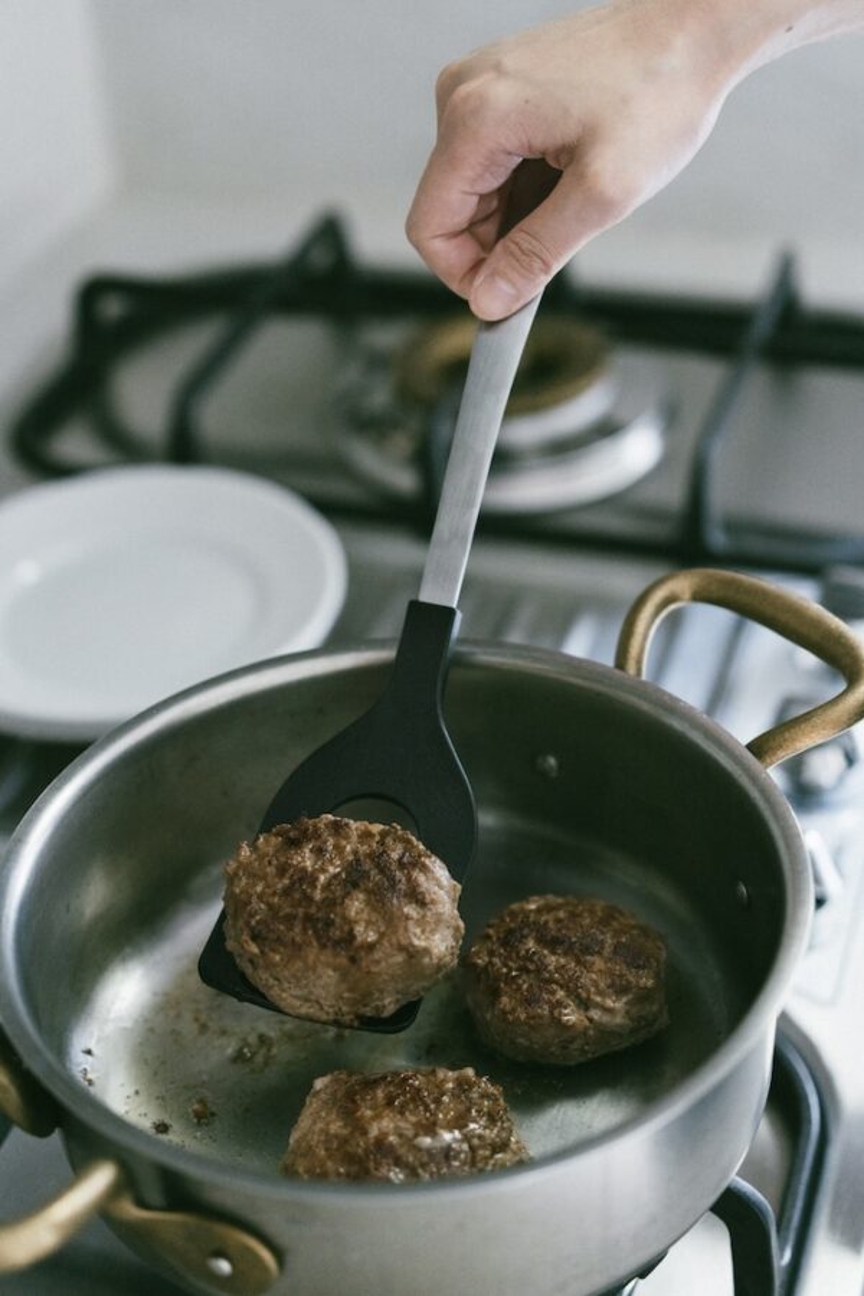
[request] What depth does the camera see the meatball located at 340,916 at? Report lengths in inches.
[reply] 26.7 in.
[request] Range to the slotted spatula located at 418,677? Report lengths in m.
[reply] 0.735 m.
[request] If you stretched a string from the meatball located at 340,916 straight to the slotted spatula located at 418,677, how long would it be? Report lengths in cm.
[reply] 9.0 cm.
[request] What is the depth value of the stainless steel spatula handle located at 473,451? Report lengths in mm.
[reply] 736 mm.
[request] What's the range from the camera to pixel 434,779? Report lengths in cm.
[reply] 72.8 cm.
